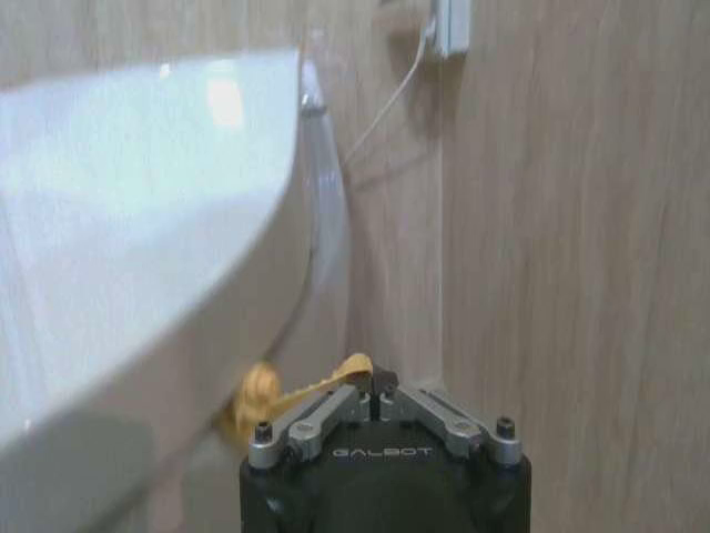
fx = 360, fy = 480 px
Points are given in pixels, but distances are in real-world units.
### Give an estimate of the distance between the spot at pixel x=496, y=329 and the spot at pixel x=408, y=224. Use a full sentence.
The distance of the spot at pixel x=496, y=329 from the spot at pixel x=408, y=224 is about 27.2 centimeters.

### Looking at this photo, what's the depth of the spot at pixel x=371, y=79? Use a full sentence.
In this image, the depth of the spot at pixel x=371, y=79 is roughly 72.3 centimeters.

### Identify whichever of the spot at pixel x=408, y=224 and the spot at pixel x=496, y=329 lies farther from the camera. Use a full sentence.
In this photo, of the spot at pixel x=408, y=224 and the spot at pixel x=496, y=329, the more distant one is the spot at pixel x=408, y=224.

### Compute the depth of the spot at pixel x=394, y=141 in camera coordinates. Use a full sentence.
The distance between the lens and the spot at pixel x=394, y=141 is 75.8 centimeters.

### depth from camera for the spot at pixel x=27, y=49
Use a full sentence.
From where the picture was taken, the spot at pixel x=27, y=49 is about 63.9 centimeters away.

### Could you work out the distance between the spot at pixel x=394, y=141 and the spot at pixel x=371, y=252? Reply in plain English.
Straight-line distance, the spot at pixel x=394, y=141 to the spot at pixel x=371, y=252: 18.6 centimeters.

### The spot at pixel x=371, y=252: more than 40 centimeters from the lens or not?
yes

